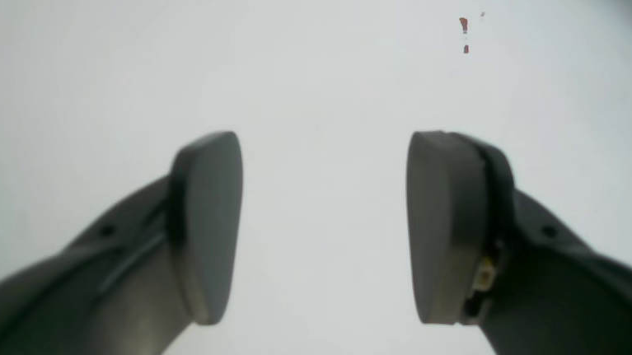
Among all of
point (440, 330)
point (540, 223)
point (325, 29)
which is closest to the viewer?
point (540, 223)

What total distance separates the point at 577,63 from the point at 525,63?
23 mm

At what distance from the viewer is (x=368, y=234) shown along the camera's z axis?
0.674 ft

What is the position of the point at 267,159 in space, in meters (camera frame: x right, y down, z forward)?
(-0.025, -0.009, 0.234)

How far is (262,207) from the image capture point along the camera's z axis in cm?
22.5

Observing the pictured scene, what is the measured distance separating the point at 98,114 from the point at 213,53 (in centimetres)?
7.7

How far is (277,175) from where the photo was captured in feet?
0.752

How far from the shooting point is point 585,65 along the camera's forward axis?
0.687ft

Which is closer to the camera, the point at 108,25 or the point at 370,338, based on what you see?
the point at 370,338

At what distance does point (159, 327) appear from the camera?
86 millimetres

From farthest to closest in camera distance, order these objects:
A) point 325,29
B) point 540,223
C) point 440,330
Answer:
point 325,29 → point 440,330 → point 540,223

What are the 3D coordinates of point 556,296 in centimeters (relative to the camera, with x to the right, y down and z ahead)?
(3.9, 1.9, 7.0)

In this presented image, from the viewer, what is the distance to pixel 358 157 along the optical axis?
0.222m

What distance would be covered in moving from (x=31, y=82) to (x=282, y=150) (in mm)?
184

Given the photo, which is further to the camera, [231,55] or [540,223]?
[231,55]

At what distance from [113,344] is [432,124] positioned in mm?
178

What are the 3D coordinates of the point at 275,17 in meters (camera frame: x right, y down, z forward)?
(-0.024, -0.095, 0.269)

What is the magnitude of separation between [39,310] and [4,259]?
23.1 cm

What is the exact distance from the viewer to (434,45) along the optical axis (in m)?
0.235

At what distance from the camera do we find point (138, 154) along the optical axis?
10.04 inches

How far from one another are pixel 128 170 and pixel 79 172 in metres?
0.031

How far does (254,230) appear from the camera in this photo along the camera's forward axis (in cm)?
22.1
